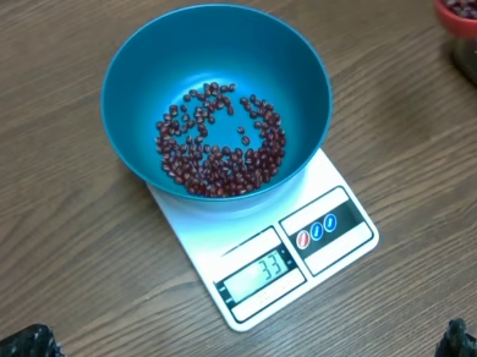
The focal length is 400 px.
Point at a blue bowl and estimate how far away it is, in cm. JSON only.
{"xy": [223, 43], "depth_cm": 34.0}
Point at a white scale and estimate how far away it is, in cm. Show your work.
Position in the image: (269, 242)
Edge pixels: (192, 262), (341, 176)
Apparent size = sqrt((341 - 192)^2 + (262 - 176)^2) = 172 px
Physical size: about 15.1 cm
Depth = focal length * physical size / apparent size = 400 * 15.1 / 172 = 35.1 cm
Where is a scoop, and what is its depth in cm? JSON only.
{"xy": [467, 28], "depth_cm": 27.6}
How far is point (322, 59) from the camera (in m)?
0.43
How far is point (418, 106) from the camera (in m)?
0.41
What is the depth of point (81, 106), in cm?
39.8
